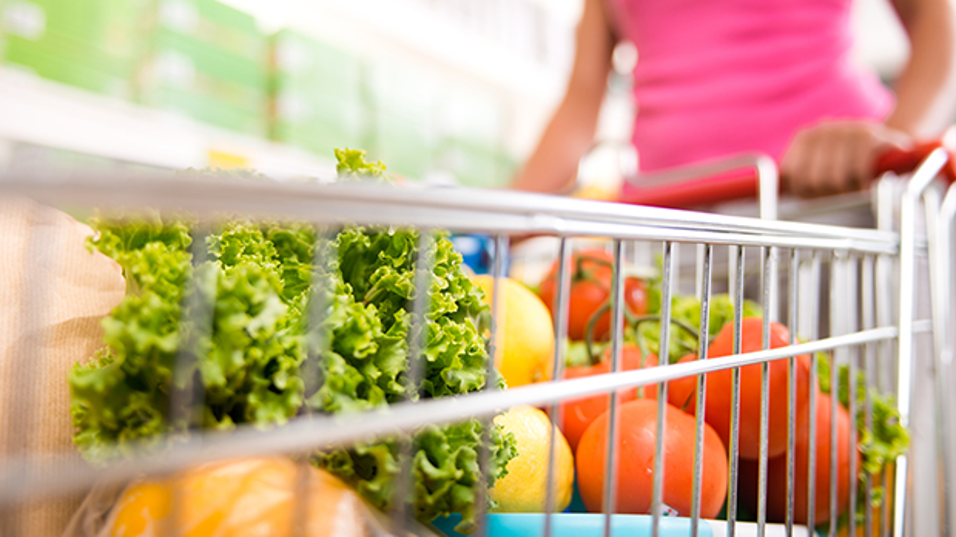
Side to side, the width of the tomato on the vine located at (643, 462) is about 3.2 in.
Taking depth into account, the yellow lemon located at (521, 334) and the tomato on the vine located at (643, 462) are 4.3 in apart.
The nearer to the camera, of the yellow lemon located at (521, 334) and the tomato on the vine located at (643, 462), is the tomato on the vine.
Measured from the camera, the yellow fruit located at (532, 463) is 15.8 in away.
